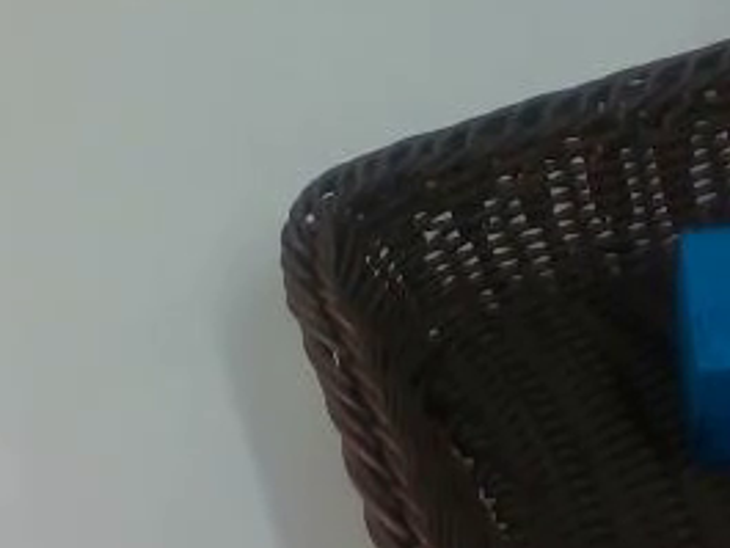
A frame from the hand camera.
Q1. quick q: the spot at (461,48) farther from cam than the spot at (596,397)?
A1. yes

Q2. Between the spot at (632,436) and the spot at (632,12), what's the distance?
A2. 0.197 m

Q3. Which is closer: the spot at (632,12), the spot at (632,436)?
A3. the spot at (632,436)

